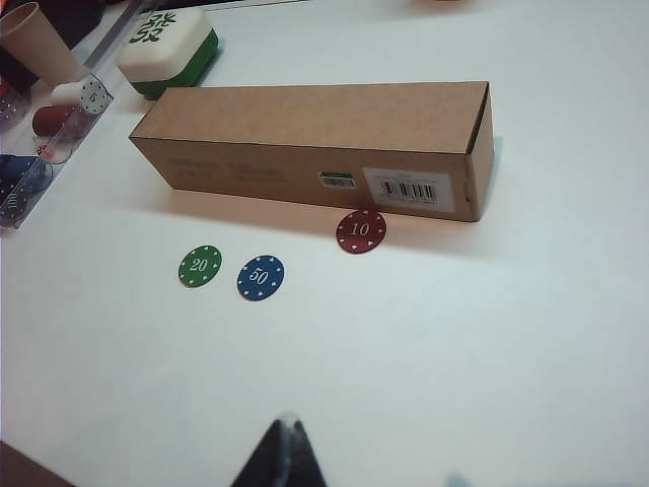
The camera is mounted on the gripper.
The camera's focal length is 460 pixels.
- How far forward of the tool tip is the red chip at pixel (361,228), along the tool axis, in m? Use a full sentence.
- Measured along the approach axis, the fingertips are short of the red chip at pixel (361,228) by 0.241 metres.
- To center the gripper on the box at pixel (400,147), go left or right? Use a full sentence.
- To center on the box at pixel (400,147), the arm must translate right.
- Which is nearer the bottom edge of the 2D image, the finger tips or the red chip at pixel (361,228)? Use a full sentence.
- The finger tips are closer to the bottom edge than the red chip at pixel (361,228).
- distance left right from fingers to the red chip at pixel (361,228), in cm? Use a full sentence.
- The TCP must translate sideways to align with the red chip at pixel (361,228), by 2.8 centimetres right.
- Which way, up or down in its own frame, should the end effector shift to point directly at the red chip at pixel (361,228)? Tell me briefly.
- You'd move down.
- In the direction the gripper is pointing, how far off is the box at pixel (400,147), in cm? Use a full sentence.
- Along where the gripper points, the separation between its tips and the box at pixel (400,147) is 21.9 centimetres.
